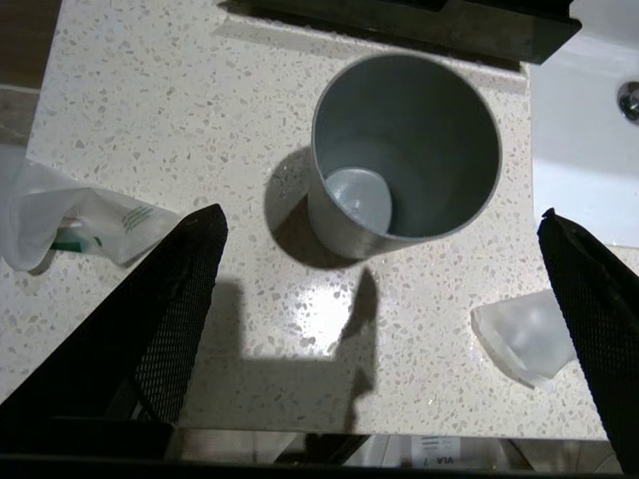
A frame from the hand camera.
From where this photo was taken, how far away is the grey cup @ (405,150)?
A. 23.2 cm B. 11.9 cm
A.
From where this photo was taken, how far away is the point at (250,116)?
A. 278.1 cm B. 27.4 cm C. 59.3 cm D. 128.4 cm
B.
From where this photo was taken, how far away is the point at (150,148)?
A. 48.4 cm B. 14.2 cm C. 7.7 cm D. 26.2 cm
D.
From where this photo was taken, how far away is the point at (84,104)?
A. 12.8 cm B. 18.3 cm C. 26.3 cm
C.
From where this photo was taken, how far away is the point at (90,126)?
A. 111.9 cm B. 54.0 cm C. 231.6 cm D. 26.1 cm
D.
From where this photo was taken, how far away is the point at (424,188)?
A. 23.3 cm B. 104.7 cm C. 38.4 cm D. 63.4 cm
A.
